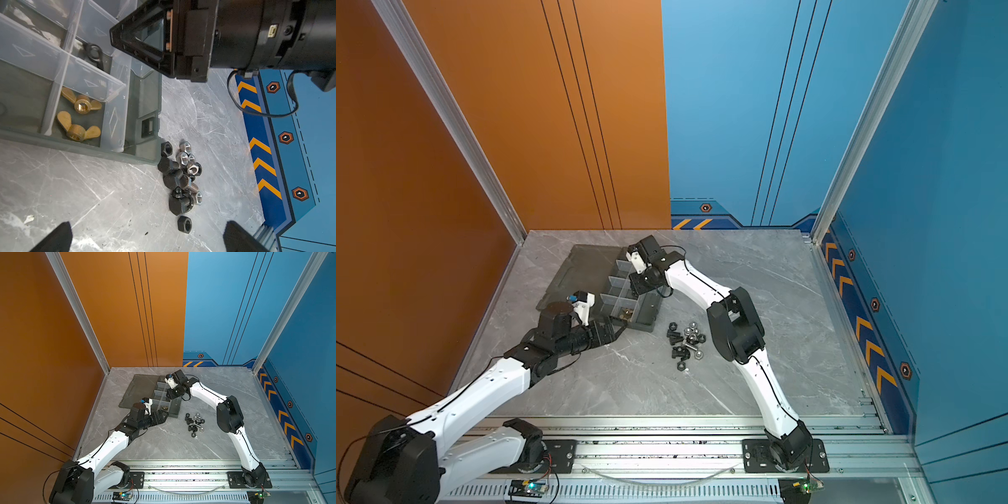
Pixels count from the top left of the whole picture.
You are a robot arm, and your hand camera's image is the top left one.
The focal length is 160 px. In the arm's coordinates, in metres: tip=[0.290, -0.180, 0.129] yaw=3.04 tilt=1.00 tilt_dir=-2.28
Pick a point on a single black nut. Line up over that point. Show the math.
Single black nut: at (184, 224)
Going straight down, the gripper lands at: (76, 213)
Gap right in the picture ≈ 0.177 m
Gap up in the picture ≈ -0.028 m
Picture right, in the arm's axes = (cos(yaw), sin(yaw)) = (cos(3.04), sin(3.04)) = (-0.995, 0.101)
Picture up, in the arm's axes = (-sin(yaw), cos(yaw)) = (-0.101, -0.995)
Move = gap right × picture right + gap up × picture up = 0.177 × (-0.995, 0.101) + (-0.028) × (-0.101, -0.995) = (-0.173, 0.046) m
Goal = tip + move = (0.290, -0.180) + (-0.173, 0.046) = (0.117, -0.134) m
Distance to move = √((-0.173)² + 0.046²) = 0.179 m
Lined up before moving (within 0.02 m)? 0.179 ≥ 0.02, so no
